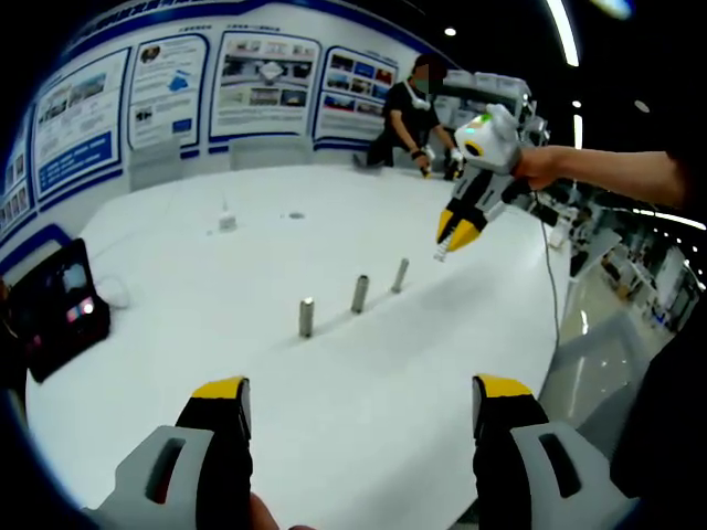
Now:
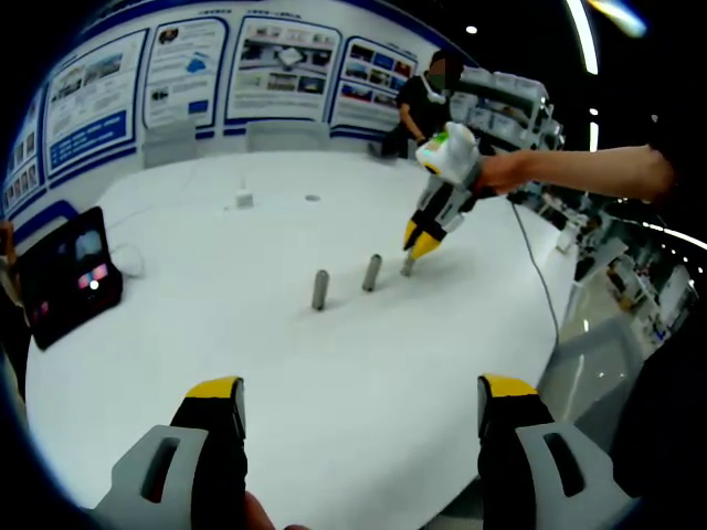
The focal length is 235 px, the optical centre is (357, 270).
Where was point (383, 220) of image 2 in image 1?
[370, 234]
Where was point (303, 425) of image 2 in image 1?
[297, 457]
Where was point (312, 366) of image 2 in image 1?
[302, 396]
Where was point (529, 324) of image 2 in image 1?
[527, 329]
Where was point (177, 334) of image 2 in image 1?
[166, 367]
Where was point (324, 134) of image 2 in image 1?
[308, 147]
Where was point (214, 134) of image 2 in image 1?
[199, 152]
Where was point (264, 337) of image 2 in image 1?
[252, 368]
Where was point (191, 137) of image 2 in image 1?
[176, 157]
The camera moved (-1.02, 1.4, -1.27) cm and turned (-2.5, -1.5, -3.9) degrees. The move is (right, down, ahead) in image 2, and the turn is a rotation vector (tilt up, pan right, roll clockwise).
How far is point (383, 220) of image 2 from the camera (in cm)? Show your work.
In image 1: (370, 234)
Lens distortion: small
With the camera's turn undone = (370, 234) rotated by (2.5, 1.5, 3.9) degrees = (379, 225)
Shift in y = 225 − 220 = 5 px, too small to triangulate
Estimated depth ≈ 53.0 cm
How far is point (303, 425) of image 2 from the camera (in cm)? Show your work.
In image 1: (297, 457)
Lens distortion: too large to triangulate
Estimated depth ≈ 17.3 cm
